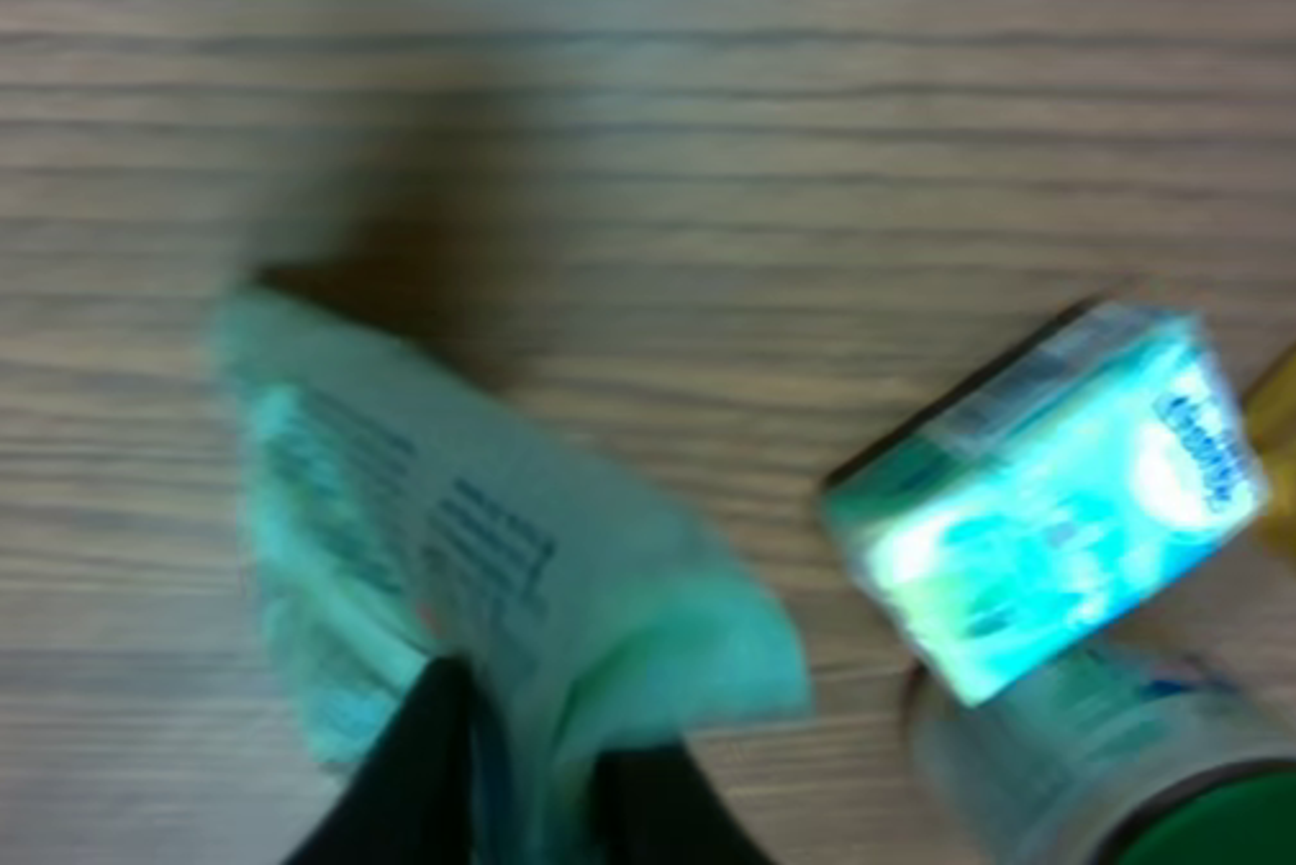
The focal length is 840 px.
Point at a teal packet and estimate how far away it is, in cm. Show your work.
Pixel: (1058, 491)
Endpoints: (887, 607), (1222, 378)
Apparent span = sqrt((1222 - 887)^2 + (607 - 378)^2) = 406 px
Real span: about 7.5 cm
Depth = focal length * real span / apparent span = 840 * 7.5 / 406 = 15.5 cm
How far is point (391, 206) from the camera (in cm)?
15.5
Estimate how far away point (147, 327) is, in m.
0.16
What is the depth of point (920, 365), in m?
0.18
